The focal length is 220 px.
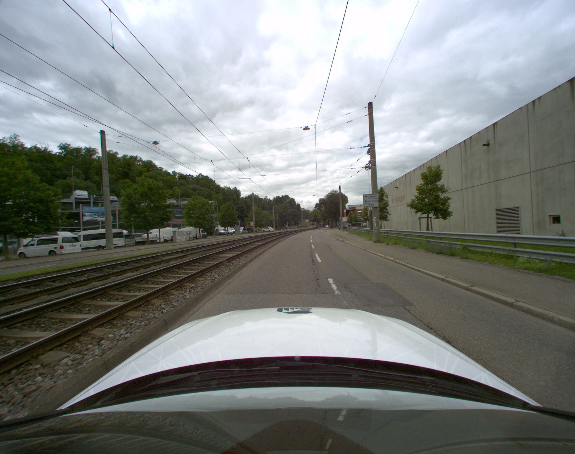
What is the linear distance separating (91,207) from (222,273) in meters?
52.8

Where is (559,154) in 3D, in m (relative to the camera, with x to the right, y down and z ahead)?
(12.66, -3.33, 10.16)

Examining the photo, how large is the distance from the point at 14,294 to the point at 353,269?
9.76 meters

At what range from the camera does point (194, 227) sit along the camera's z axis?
125ft

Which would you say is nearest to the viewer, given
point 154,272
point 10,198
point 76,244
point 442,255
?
point 154,272

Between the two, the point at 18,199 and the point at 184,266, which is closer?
the point at 184,266

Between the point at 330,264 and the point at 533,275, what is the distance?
5.62 meters

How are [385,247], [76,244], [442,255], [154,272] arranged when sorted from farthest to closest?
[76,244] → [385,247] → [442,255] → [154,272]

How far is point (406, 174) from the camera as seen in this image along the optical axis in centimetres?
2680

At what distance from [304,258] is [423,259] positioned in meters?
5.02

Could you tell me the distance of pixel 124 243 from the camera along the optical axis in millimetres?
25254

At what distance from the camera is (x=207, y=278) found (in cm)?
638

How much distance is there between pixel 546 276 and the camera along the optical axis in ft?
17.6

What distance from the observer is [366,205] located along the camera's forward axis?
1699 cm

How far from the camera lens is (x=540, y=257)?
6481 mm

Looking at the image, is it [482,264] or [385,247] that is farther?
[385,247]

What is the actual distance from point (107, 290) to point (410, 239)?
1568 centimetres

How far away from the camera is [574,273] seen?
5114 mm

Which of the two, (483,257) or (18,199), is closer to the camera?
(483,257)

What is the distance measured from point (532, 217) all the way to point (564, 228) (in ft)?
5.18

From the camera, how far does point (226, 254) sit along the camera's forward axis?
1235cm

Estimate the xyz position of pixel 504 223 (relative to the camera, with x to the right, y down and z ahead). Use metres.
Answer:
(13.22, -0.16, 13.37)

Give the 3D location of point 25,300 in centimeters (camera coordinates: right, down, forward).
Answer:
(-626, 173, 505)
